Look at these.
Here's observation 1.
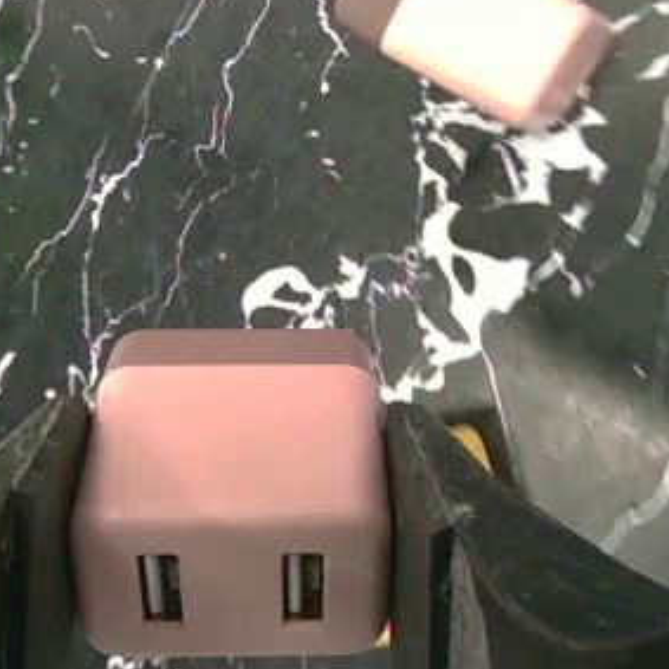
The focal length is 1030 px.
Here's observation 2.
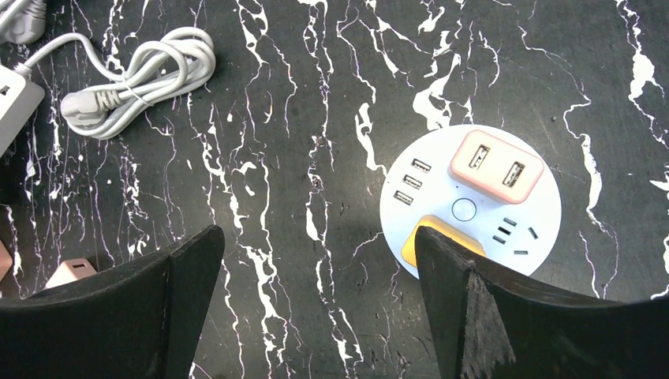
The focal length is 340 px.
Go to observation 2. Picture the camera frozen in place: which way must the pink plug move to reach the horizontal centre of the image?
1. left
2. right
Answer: 1
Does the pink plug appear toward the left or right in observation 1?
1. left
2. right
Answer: 1
